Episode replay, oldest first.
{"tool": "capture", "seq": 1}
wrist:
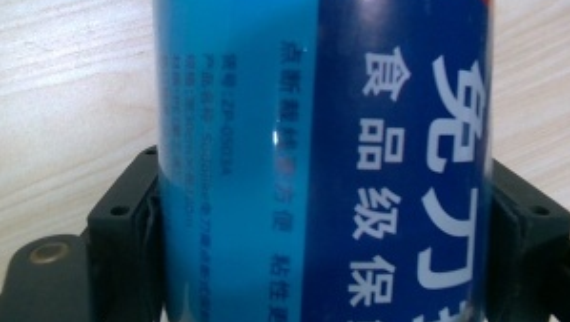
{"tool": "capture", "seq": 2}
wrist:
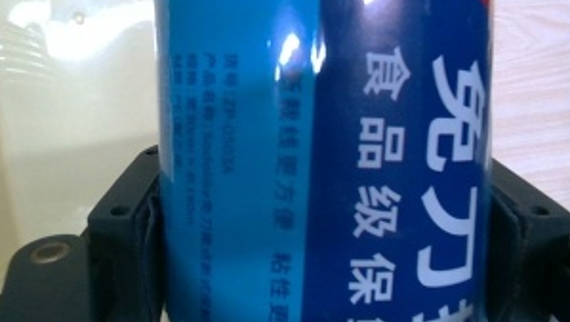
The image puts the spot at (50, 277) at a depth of 6.0 centimetres.
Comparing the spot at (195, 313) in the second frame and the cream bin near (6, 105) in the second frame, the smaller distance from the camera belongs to the spot at (195, 313) in the second frame.
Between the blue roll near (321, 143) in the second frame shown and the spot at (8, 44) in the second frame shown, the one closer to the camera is the blue roll near (321, 143) in the second frame shown.
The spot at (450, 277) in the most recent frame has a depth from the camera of 6.5 centimetres.
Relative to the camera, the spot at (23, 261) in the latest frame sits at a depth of 6.3 centimetres.
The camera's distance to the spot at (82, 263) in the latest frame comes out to 6.3 centimetres.
